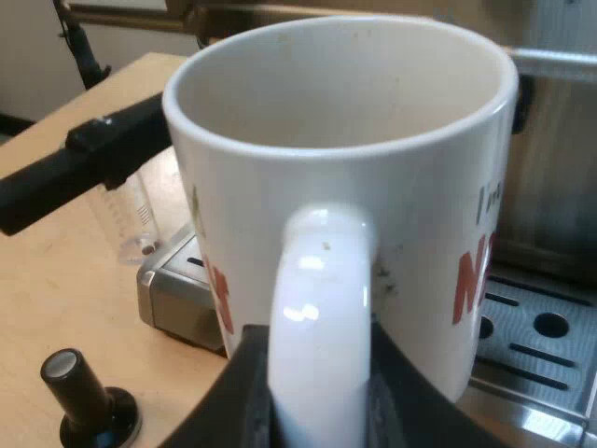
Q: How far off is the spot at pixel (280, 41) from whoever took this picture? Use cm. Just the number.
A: 16.9
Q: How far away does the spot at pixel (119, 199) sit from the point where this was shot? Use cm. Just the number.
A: 45.6
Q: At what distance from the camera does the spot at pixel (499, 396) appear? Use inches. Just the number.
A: 11.7
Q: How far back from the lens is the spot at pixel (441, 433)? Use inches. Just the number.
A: 2.8
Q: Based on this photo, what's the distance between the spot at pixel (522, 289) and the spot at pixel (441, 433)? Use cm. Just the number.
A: 30.1
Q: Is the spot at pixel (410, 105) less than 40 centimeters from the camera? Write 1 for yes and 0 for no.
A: 1
